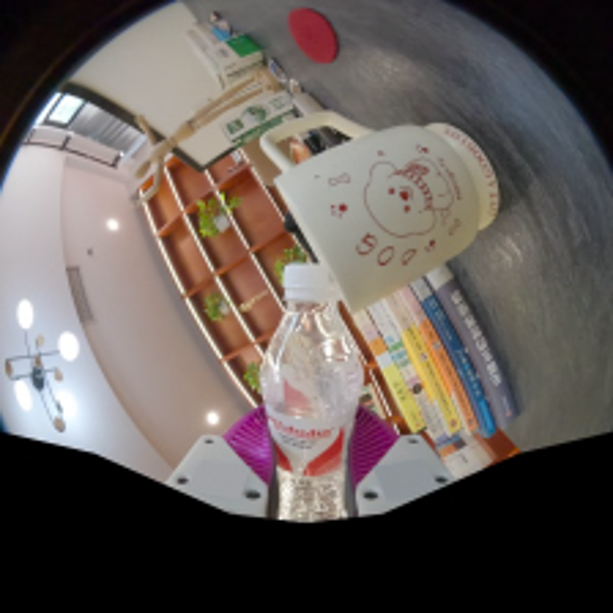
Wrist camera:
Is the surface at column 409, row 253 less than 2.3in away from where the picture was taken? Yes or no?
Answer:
No
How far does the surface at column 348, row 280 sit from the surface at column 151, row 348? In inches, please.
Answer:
88.5
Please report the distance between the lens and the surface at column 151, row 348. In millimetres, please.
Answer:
1796
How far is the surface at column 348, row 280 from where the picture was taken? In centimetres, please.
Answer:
9.8
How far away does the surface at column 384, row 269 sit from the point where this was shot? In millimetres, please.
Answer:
100
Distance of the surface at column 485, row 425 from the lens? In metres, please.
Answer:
0.172
